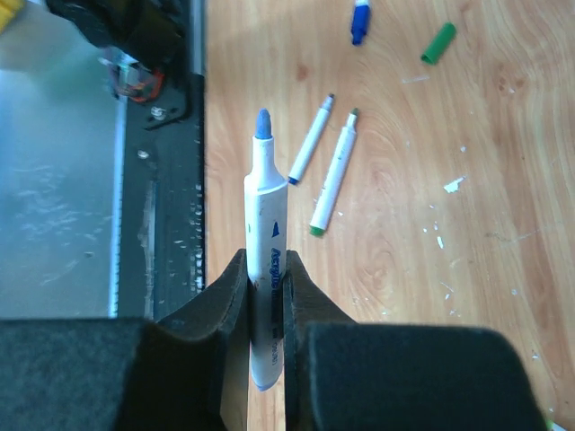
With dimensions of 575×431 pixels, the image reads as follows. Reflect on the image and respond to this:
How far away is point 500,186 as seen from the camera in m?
0.239

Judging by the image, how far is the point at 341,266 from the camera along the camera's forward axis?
0.280 meters

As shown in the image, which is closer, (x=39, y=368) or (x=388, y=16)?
(x=39, y=368)

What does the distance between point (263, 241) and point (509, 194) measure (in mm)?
207

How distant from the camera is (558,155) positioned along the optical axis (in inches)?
8.94

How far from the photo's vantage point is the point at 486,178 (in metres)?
0.244

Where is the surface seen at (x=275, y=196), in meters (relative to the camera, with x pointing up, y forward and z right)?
(0.005, 0.100, -0.003)

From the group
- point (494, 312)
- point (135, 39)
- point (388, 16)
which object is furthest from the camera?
point (135, 39)

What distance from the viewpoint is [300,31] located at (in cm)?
34.2

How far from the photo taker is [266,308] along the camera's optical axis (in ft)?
0.381

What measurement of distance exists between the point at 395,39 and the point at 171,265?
0.300 m

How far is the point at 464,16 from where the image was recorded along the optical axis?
27.1cm

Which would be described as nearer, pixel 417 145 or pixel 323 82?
pixel 417 145

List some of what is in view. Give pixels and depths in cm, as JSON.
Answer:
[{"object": "green cap", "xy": [440, 43], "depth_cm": 26.9}, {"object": "white pen barrel", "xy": [267, 215], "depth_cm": 10.2}]

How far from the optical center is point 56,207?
472 millimetres

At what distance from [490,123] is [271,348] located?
22.7 centimetres

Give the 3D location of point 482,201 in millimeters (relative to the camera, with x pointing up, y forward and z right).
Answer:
(8, 243, 138)

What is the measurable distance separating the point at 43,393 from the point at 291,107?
32.3 centimetres
